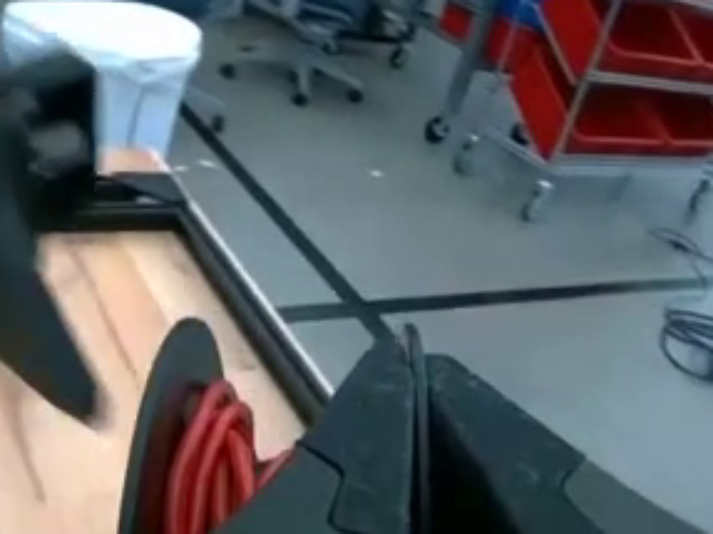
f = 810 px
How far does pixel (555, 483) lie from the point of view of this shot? 70 millimeters
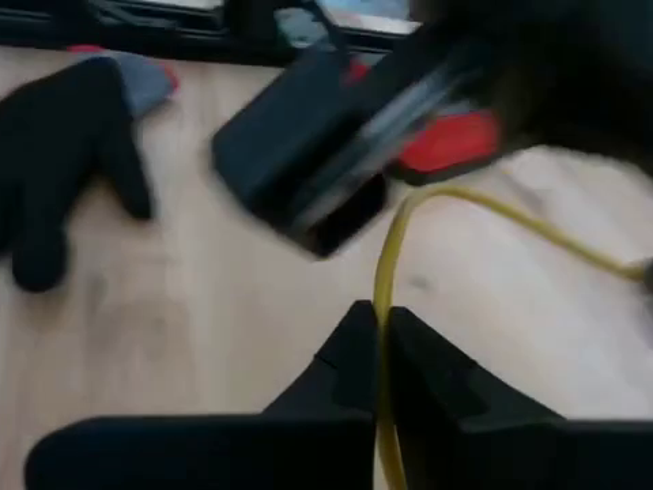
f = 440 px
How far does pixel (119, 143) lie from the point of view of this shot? 258 millimeters
